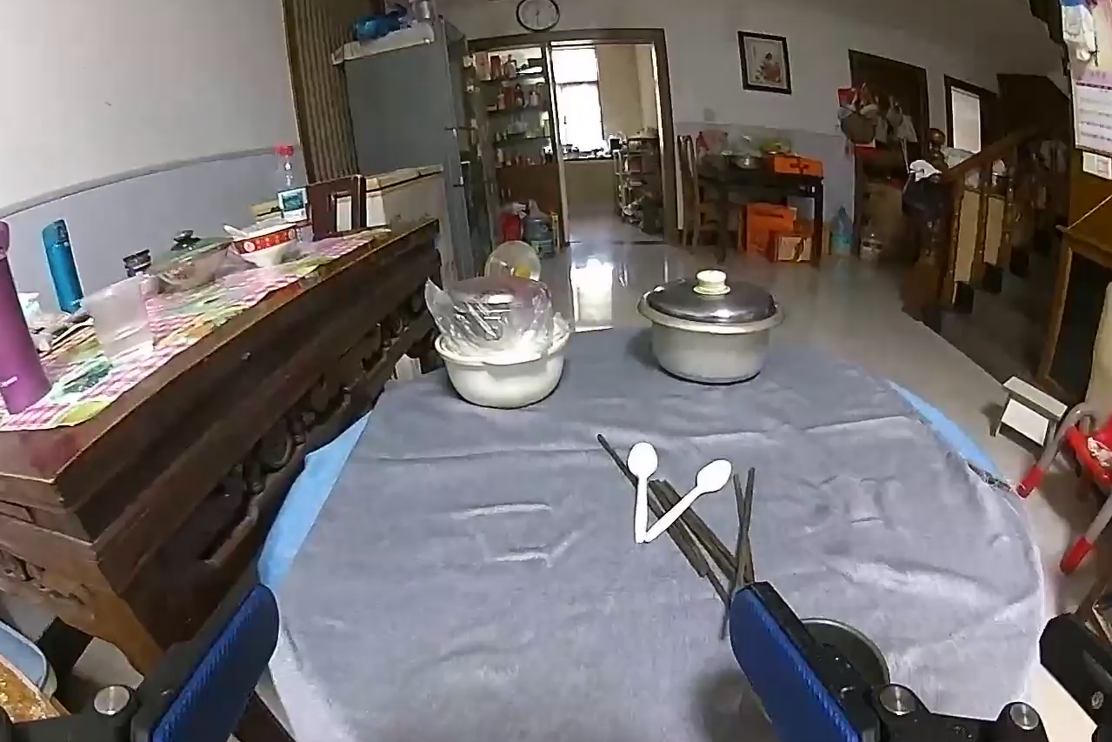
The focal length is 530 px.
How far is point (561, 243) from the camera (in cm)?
455.7
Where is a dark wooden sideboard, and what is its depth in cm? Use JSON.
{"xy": [126, 520], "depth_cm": 34.3}
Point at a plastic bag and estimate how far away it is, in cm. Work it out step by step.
Pixel: (498, 320)
Opposite edges: (437, 325), (553, 312)
Size in pixels = sqrt((553 - 437)^2 + (325 - 312)^2) = 117 px
Physical size: about 15.1 cm
Depth = focal length * physical size / size in pixels = 530 * 15.1 / 117 = 68.4 cm
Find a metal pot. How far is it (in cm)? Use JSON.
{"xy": [710, 328], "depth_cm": 65.8}
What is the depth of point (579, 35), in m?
3.677
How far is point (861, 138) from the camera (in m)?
3.573
